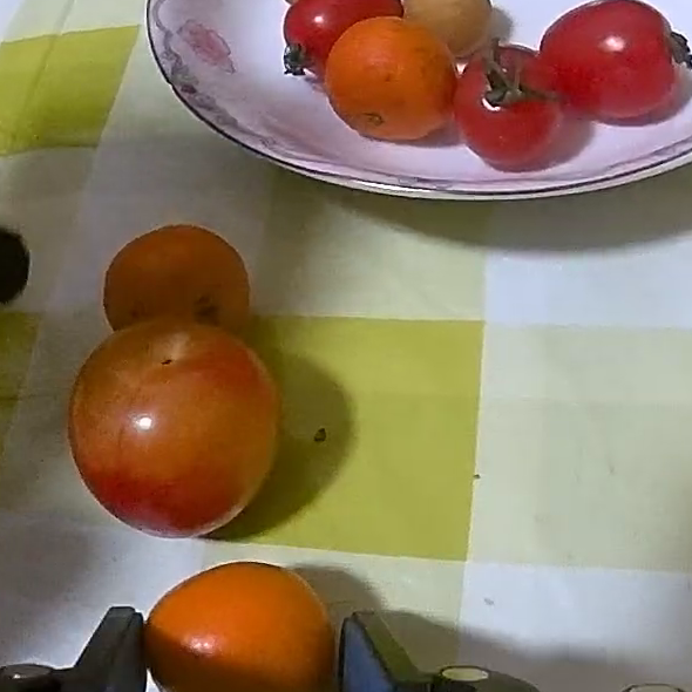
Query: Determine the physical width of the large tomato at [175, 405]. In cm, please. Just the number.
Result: 4.2
